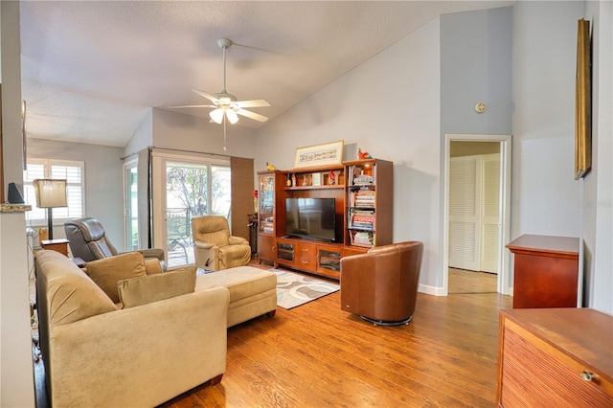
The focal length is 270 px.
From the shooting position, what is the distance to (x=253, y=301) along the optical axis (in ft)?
8.61

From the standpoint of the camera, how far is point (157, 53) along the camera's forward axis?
3307 mm

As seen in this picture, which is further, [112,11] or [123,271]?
[112,11]

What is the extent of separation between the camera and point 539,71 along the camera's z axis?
122 inches

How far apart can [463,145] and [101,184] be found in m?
7.13

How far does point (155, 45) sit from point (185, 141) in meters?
2.08

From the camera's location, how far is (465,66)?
11.2ft

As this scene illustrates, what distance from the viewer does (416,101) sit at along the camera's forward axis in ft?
12.0

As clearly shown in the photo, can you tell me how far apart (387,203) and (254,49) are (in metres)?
2.73

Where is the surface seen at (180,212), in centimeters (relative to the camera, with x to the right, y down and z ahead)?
(-239, 15, 512)

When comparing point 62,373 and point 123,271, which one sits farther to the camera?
point 123,271

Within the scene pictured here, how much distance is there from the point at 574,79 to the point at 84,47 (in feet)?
17.7

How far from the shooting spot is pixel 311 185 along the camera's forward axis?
15.5ft

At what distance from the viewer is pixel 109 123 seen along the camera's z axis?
489 cm

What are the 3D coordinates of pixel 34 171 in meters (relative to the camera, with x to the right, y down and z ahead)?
(-5.07, -0.60, 5.02)

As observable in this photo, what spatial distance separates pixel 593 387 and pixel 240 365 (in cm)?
194

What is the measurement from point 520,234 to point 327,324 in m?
2.60

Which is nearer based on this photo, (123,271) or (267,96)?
(123,271)

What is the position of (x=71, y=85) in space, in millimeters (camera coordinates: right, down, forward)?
(-3206, -1613, 3676)

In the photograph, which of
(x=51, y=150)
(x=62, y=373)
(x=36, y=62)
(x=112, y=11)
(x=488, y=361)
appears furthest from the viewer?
(x=51, y=150)

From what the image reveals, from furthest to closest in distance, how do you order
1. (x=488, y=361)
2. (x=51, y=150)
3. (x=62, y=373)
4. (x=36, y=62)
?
(x=51, y=150)
(x=36, y=62)
(x=488, y=361)
(x=62, y=373)

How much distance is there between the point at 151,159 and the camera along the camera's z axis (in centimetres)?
468

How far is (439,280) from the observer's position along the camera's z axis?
349 centimetres
